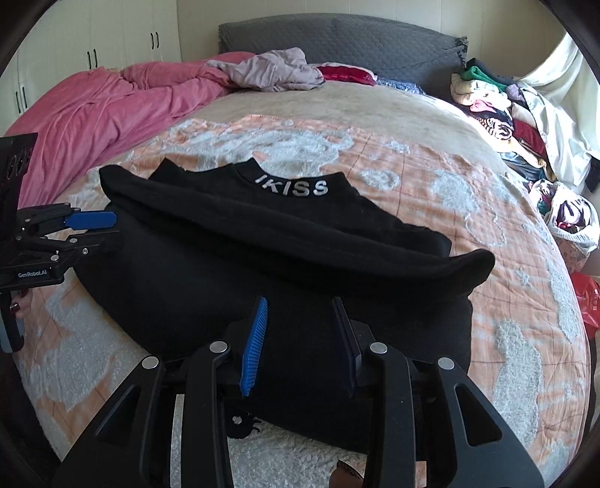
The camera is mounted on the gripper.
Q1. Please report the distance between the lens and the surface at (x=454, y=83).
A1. 1067 millimetres

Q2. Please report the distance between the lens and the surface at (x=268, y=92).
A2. 864 millimetres

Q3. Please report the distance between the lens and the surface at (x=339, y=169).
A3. 328 millimetres

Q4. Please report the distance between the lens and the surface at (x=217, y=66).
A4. 794 millimetres

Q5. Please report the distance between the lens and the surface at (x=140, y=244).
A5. 174 millimetres

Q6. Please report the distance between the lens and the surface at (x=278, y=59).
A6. 816 millimetres

